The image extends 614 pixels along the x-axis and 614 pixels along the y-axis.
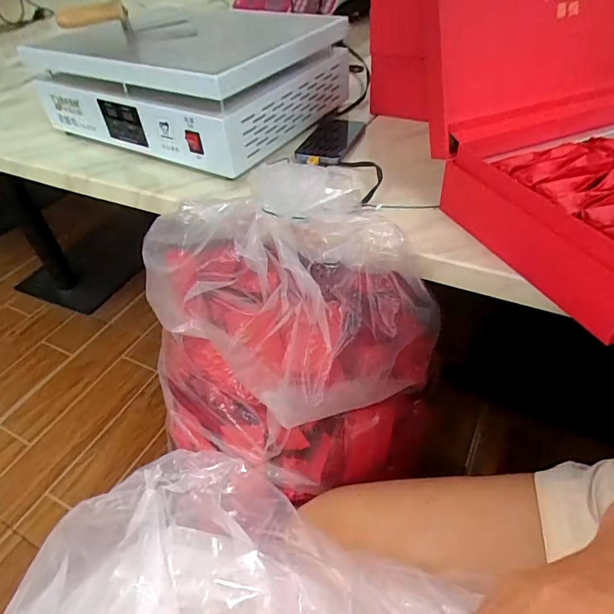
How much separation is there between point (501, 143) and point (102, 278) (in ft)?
4.712

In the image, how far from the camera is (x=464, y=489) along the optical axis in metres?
0.429

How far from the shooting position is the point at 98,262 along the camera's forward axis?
1515 mm

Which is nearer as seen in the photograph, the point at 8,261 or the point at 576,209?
the point at 576,209

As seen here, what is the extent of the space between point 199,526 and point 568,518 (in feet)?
1.043

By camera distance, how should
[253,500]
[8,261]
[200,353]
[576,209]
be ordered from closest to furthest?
[253,500] < [576,209] < [200,353] < [8,261]

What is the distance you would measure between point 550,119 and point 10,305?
174.7 cm

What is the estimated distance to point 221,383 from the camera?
495 millimetres

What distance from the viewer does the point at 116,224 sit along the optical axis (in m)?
1.386

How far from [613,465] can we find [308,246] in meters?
0.367

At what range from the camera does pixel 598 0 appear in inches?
20.37

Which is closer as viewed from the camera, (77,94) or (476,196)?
(476,196)

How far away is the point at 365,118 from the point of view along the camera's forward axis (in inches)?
31.60

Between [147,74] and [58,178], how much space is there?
0.803 ft

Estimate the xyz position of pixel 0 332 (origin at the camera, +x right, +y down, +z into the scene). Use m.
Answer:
(-1.059, 0.089, 1.517)

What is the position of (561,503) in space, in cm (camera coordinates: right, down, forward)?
(23.1, 17.8, 40.0)

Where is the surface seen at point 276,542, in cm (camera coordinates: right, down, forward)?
(-2.2, 16.8, 31.3)

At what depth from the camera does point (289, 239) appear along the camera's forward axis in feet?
1.412

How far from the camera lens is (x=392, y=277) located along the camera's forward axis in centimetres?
42.4

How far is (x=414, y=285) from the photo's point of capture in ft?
1.482

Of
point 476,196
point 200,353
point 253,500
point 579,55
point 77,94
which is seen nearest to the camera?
point 253,500

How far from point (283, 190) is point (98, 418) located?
1076 millimetres
